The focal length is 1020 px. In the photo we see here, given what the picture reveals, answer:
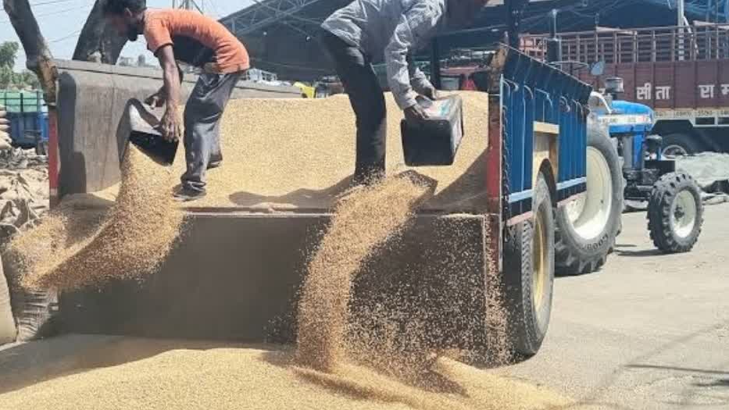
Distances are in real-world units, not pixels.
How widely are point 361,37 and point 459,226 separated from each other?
1449 millimetres

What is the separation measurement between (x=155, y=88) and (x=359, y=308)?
234cm

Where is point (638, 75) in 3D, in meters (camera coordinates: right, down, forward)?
(6.28, -2.97, 23.49)

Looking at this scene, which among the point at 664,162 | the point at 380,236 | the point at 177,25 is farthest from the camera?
the point at 664,162

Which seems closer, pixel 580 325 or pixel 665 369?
pixel 665 369

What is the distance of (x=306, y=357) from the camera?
15.5ft

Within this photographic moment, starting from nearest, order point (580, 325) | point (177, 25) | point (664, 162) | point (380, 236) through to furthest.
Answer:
1. point (380, 236)
2. point (177, 25)
3. point (580, 325)
4. point (664, 162)

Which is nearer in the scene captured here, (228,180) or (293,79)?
(228,180)

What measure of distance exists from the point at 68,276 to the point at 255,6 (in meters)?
33.9

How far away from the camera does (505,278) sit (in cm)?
514

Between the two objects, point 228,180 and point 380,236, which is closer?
point 380,236

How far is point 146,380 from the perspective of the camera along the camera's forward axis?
4462 millimetres

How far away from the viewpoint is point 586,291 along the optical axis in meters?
8.38

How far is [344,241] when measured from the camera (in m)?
4.76

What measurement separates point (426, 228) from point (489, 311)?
573mm

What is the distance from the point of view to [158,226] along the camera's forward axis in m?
4.97

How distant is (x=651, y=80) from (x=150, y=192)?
20.0m

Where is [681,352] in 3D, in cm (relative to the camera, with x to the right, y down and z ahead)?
(191, 89, 617)

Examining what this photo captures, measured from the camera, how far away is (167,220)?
16.4ft

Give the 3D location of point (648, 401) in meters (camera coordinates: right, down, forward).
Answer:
(1.40, 0.97, 5.07)

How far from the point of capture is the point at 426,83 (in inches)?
222

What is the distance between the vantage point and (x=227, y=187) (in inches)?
226

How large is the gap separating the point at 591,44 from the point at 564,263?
54.6 feet
